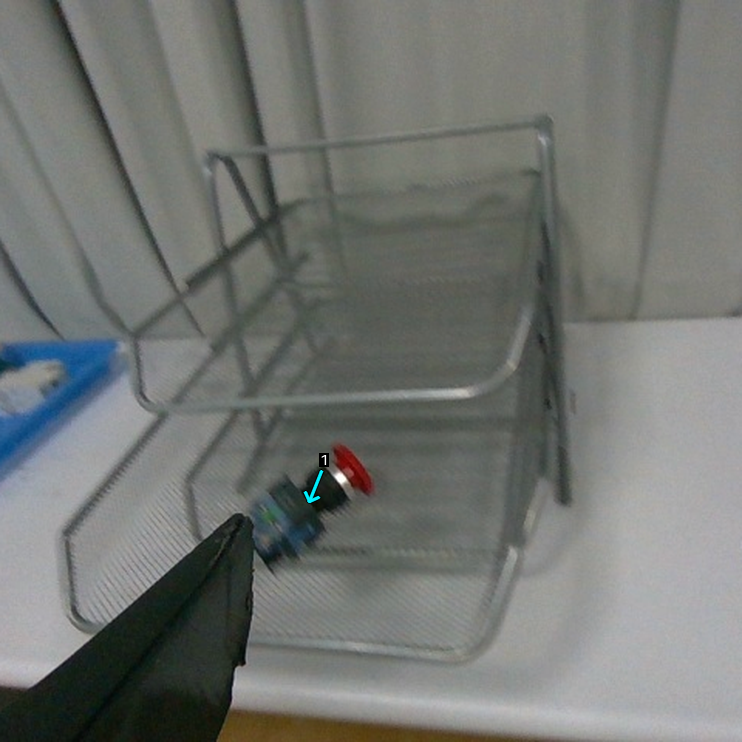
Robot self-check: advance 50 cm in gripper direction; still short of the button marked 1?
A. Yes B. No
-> B. No
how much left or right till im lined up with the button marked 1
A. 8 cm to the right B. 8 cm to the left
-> B. 8 cm to the left
